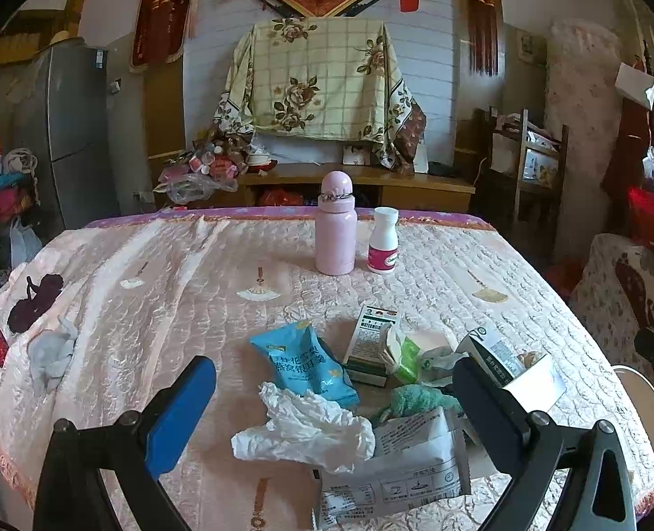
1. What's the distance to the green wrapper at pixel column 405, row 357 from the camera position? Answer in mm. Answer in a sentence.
The camera sees the green wrapper at pixel column 405, row 357 at a depth of 255 mm.
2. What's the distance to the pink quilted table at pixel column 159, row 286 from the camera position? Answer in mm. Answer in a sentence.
The camera sees the pink quilted table at pixel column 159, row 286 at a depth of 436 mm.
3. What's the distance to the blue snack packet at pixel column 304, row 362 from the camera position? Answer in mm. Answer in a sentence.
The camera sees the blue snack packet at pixel column 304, row 362 at a depth of 281 mm.
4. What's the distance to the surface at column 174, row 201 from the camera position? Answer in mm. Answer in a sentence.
The camera sees the surface at column 174, row 201 at a depth of 1309 mm.
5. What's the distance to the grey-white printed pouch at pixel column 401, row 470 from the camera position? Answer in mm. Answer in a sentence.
The camera sees the grey-white printed pouch at pixel column 401, row 470 at a depth of 149 mm.
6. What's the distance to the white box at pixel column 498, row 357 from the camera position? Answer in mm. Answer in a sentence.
The camera sees the white box at pixel column 498, row 357 at a depth of 219 mm.
